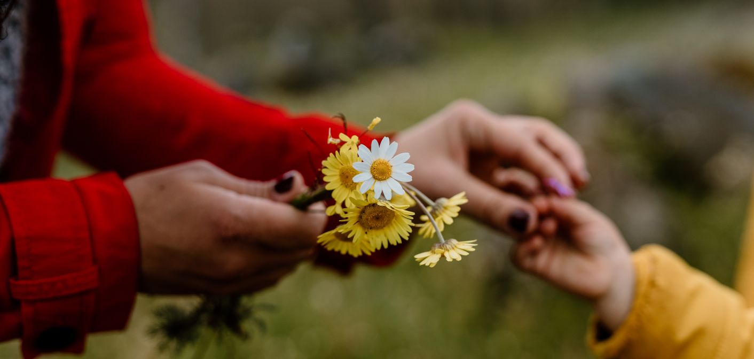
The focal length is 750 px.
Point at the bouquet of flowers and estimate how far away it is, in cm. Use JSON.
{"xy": [358, 233], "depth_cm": 46.6}
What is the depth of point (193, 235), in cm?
57.0
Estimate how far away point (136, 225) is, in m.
0.578
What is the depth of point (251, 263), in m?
0.593
